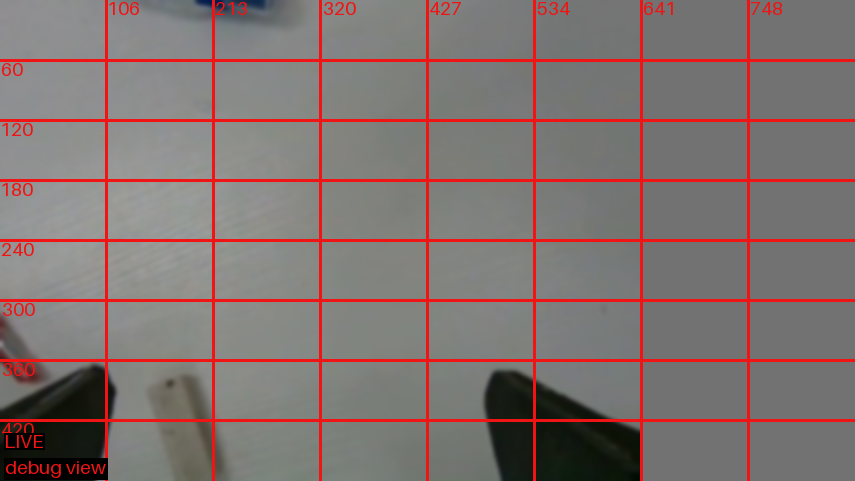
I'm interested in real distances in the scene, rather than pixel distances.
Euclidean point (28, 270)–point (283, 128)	15.9 centimeters
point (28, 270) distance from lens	34.1 centimeters
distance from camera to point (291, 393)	30.7 centimeters
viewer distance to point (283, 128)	32.8 centimeters
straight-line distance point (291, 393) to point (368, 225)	9.0 centimeters
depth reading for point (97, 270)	33.4 centimeters
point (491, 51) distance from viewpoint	31.6 centimeters
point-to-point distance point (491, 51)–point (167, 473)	26.3 centimeters
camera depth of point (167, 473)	31.2 centimeters
